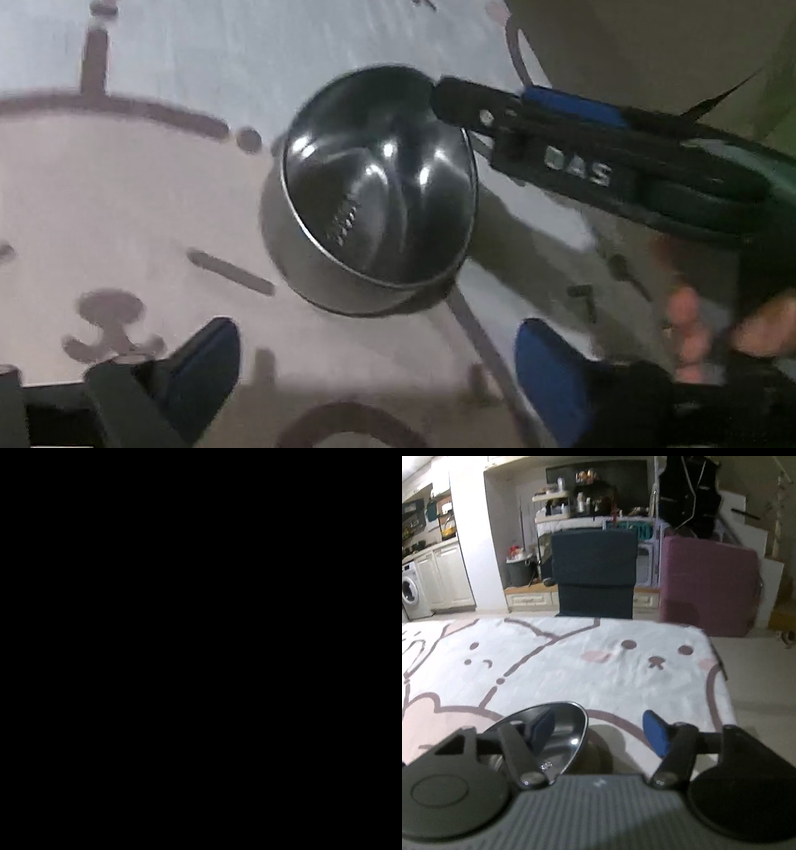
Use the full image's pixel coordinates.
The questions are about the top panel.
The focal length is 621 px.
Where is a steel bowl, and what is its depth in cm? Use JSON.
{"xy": [376, 195], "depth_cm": 28.9}
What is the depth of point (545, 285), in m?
0.33
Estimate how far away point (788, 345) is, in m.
0.16
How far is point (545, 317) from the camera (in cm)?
31.4
